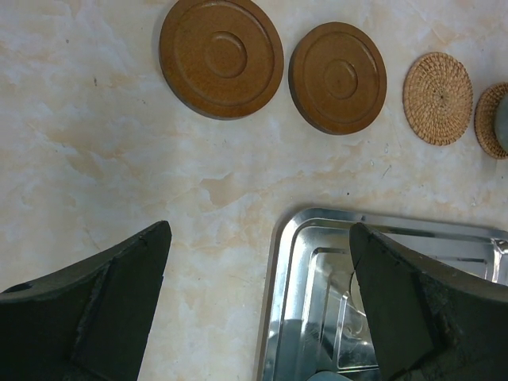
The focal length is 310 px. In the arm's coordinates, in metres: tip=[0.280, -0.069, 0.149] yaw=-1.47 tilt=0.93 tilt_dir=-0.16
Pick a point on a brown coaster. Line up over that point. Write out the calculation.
Brown coaster: pixel (221, 53)
Spot straight below the gripper: (212, 215)
Gap right in the picture ~ 0.005 m
Gap up in the picture ~ 0.141 m
Picture right, in the arm's axes = (cos(yaw), sin(yaw)) = (cos(-1.47), sin(-1.47)) = (0.101, -0.995)
Picture up, in the arm's axes = (-sin(yaw), cos(yaw)) = (0.995, 0.101)
Move = gap right * picture right + gap up * picture up = 0.005 * (0.101, -0.995) + 0.141 * (0.995, 0.101) = (0.141, 0.009) m
Target = tip + move = (0.280, -0.069) + (0.141, 0.009) = (0.421, -0.060) m
Distance to move = sqrt(0.141**2 + 0.009**2) = 0.141 m
Already lined up (within 0.02 m)? 0.141 >= 0.02, so no
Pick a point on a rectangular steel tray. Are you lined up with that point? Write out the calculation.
Rectangular steel tray: pixel (314, 329)
Spot straight below the gripper: (212, 215)
Gap right in the picture ~ 0.107 m
Gap up in the picture ~ -0.120 m
Picture right, in the arm's axes = (cos(yaw), sin(yaw)) = (cos(-1.47), sin(-1.47)) = (0.101, -0.995)
Picture up, in the arm's axes = (-sin(yaw), cos(yaw)) = (0.995, 0.101)
Move = gap right * picture right + gap up * picture up = 0.107 * (0.101, -0.995) + (-0.120) * (0.995, 0.101) = (-0.109, -0.119) m
Target = tip + move = (0.280, -0.069) + (-0.109, -0.119) = (0.171, -0.188) m
Distance to move = sqrt((-0.109)**2 + (-0.119)**2) = 0.161 m
Lined up (within 0.02 m)? 0.161 >= 0.02, so no
